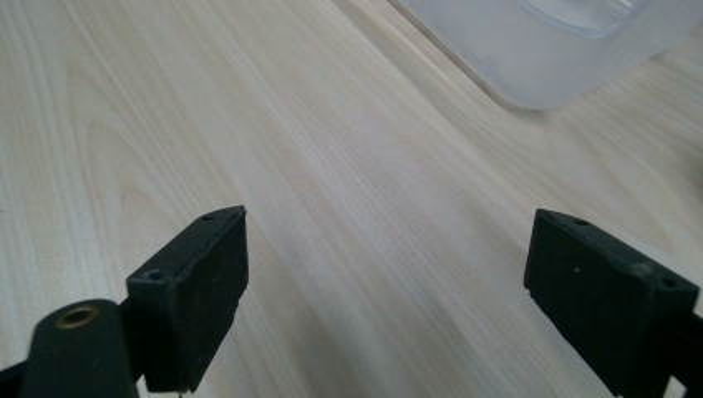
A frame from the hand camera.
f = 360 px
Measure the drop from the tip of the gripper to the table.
roughly 0.030 m
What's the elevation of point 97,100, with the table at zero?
roughly 0.000 m
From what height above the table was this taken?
roughly 0.130 m
